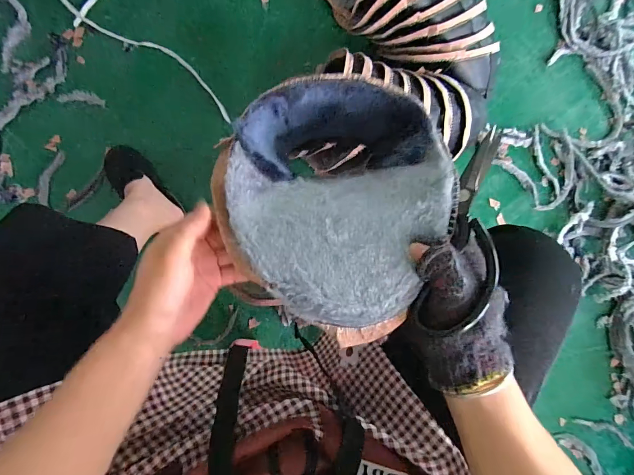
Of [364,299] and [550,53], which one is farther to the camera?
[550,53]

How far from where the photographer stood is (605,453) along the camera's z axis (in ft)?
2.478

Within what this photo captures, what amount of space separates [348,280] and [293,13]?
0.735 metres

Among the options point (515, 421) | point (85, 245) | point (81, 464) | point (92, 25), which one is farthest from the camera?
point (92, 25)

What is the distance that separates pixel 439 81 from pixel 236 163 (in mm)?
538

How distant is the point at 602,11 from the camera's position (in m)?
0.825

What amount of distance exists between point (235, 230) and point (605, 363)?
928 millimetres

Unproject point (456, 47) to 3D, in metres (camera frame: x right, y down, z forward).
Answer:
(0.272, -0.373, 0.660)

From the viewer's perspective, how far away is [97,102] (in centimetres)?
70.1

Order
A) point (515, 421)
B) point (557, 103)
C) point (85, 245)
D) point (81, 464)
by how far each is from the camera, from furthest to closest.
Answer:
point (557, 103) → point (85, 245) → point (515, 421) → point (81, 464)

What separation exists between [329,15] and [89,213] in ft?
2.201

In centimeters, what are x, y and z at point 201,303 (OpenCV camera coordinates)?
(-9.5, 5.5, 27.8)

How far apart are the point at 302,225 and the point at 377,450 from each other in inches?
9.28

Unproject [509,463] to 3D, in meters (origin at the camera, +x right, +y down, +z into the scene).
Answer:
(0.152, 0.178, 0.266)

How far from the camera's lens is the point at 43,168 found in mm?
677

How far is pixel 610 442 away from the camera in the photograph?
2.481ft

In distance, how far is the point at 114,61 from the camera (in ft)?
2.314

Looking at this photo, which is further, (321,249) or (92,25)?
(92,25)

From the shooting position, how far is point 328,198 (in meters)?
0.288

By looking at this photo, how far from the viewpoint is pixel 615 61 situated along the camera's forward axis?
2.685 feet

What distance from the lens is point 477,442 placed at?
27.7 cm

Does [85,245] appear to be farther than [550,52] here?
No

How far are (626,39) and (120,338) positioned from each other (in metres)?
1.205
